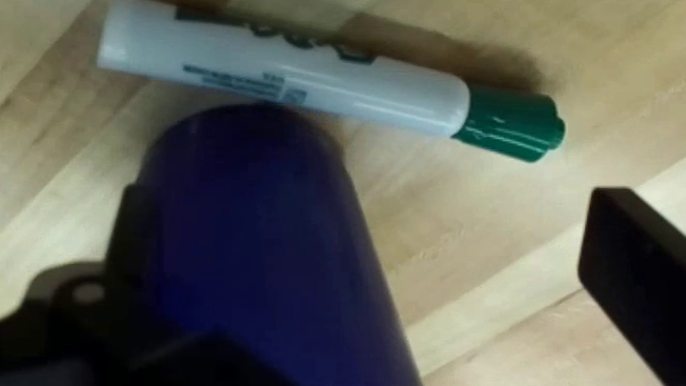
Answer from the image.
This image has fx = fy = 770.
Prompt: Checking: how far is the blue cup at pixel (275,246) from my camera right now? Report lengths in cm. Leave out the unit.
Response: 16.4

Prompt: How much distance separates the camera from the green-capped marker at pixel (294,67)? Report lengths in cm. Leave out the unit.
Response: 18.5

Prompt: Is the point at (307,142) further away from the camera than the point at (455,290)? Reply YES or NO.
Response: NO

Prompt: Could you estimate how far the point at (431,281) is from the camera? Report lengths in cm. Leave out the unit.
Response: 26.8

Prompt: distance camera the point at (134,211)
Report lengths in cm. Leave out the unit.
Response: 13.7

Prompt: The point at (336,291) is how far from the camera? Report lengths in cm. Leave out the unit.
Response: 16.1

